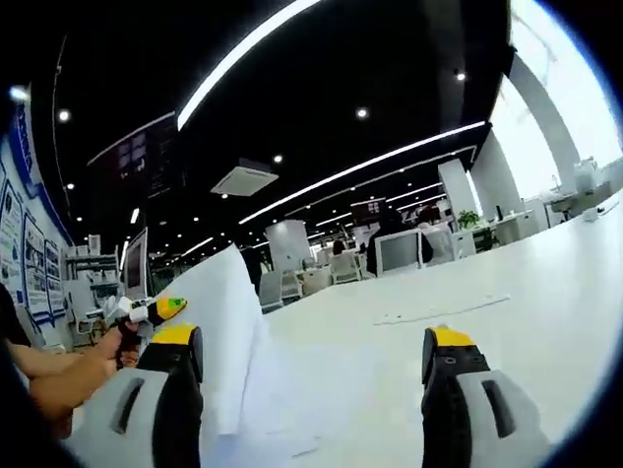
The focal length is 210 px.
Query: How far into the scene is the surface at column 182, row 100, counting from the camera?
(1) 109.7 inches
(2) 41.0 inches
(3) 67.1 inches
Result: (3) 67.1 inches
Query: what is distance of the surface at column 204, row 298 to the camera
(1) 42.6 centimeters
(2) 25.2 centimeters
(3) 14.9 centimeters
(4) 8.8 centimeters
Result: (2) 25.2 centimeters
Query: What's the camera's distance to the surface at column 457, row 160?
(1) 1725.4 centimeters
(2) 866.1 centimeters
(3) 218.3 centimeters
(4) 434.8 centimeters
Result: (4) 434.8 centimeters
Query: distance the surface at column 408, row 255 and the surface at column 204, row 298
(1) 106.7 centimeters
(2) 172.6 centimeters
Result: (2) 172.6 centimeters
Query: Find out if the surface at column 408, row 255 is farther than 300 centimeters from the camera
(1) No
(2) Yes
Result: (1) No
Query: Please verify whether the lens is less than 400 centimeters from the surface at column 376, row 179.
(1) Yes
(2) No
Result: (2) No
